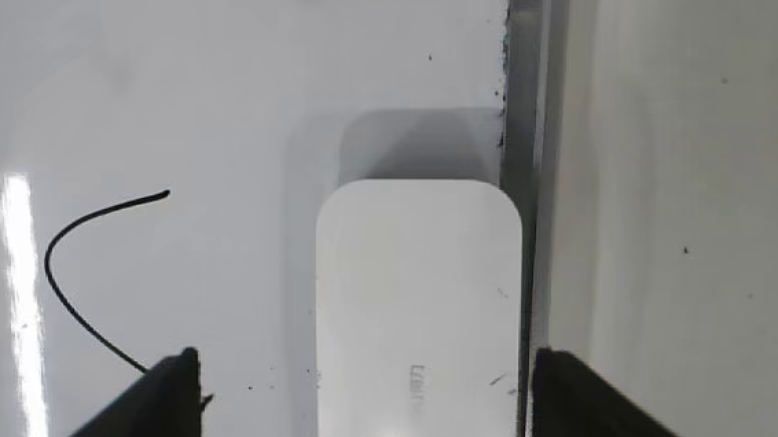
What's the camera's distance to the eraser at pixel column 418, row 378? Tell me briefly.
Roughly 20.5 cm from the viewpoint.
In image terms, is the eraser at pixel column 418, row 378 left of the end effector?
No.
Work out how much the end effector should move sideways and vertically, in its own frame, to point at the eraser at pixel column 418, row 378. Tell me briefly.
Shift 1.8 cm to the right and 4.6 cm down.
